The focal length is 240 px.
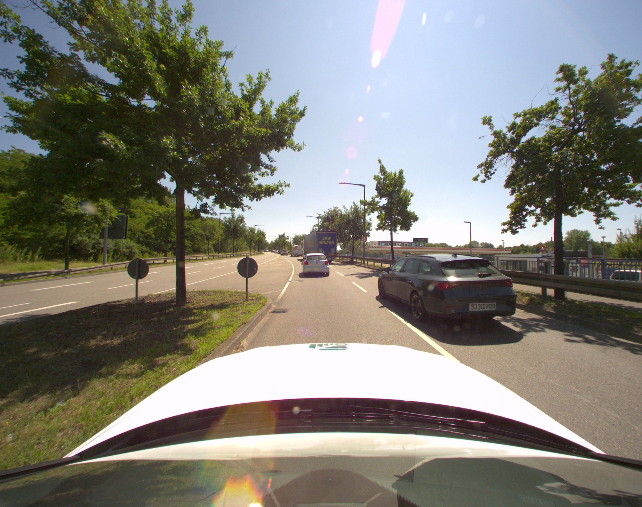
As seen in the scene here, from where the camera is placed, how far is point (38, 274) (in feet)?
53.1

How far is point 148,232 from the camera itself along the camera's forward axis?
35.9 metres

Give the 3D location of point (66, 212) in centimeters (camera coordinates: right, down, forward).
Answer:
(-1641, -251, 1524)

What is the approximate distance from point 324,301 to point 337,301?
0.43 metres

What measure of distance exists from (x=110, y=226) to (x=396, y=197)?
2444 cm

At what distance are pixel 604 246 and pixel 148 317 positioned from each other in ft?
114

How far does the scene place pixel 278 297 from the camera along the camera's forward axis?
335 inches

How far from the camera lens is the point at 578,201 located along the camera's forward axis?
298 inches

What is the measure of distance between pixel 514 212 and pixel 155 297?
12225 millimetres

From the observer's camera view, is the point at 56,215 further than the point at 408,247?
No

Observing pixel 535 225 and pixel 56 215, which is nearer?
pixel 535 225

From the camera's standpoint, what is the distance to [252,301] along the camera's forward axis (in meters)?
6.71

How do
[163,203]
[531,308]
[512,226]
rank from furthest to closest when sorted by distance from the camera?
[512,226], [163,203], [531,308]

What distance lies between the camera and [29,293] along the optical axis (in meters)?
10.2

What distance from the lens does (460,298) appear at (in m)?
4.09

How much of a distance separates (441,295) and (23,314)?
1039 centimetres

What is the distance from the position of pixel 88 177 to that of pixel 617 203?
42.6 feet

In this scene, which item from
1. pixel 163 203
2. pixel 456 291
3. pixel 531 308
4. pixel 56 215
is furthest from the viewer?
pixel 56 215

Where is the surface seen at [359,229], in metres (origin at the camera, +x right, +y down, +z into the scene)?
(4.01, -2.68, 28.32)

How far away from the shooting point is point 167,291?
9862 millimetres

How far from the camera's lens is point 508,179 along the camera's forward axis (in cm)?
782

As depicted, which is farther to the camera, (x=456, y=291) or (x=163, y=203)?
(x=163, y=203)

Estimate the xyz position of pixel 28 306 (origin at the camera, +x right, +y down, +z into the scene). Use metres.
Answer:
(-9.11, 1.66, 7.36)
